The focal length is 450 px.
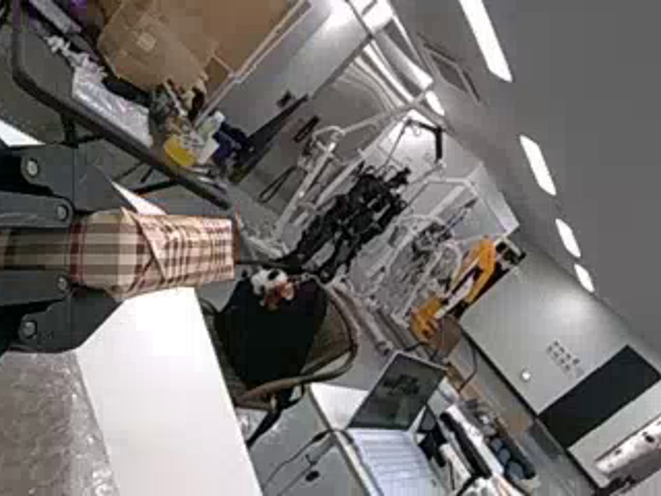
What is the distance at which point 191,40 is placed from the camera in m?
1.761

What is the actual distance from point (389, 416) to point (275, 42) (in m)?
3.421

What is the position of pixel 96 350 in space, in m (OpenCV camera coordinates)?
(-0.283, 0.123, 0.530)

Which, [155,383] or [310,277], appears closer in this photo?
[155,383]

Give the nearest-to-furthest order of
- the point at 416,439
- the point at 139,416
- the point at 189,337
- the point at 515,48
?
the point at 139,416 → the point at 189,337 → the point at 416,439 → the point at 515,48

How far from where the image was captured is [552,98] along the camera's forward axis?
3.984 m

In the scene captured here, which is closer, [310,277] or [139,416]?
[139,416]

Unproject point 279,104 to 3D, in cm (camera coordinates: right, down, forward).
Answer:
(-66.5, -187.2, 581.2)

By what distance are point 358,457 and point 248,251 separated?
8.894 feet

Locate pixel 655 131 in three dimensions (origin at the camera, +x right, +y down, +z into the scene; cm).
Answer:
(224.7, -80.9, 314.4)

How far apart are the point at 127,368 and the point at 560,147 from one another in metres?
5.074

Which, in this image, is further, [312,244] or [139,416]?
[312,244]

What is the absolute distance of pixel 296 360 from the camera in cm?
145.3

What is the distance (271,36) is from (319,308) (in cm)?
298.9

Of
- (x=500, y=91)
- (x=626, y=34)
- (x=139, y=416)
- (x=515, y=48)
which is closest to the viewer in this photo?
(x=139, y=416)

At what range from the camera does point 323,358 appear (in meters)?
1.590

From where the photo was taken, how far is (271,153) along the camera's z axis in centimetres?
489.6

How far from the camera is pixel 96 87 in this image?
4.410ft

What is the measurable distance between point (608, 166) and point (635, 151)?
596mm

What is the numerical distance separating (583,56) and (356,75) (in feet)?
7.422

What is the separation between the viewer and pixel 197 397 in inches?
23.64

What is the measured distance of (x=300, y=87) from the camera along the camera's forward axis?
5644 millimetres

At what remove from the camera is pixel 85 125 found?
120.8cm
